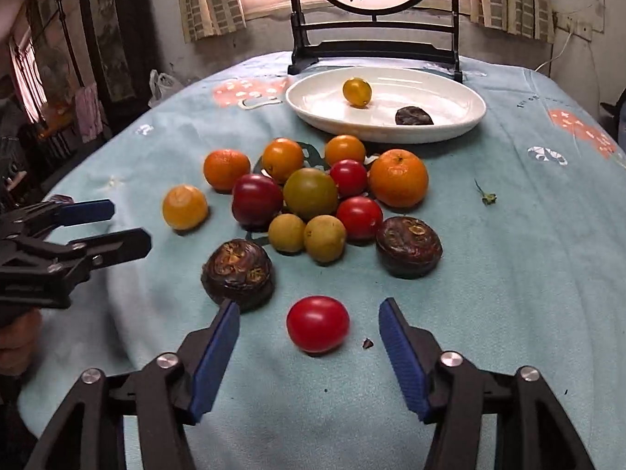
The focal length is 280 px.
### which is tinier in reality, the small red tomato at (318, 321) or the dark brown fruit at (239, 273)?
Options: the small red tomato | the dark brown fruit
the small red tomato

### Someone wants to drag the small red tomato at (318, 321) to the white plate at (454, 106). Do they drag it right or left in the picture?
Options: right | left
right

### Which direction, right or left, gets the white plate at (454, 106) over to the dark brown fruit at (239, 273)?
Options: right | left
left

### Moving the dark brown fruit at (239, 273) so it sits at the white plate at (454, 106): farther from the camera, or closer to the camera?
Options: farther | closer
farther

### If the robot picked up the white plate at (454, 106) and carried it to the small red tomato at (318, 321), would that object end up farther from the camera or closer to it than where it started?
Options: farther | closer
closer

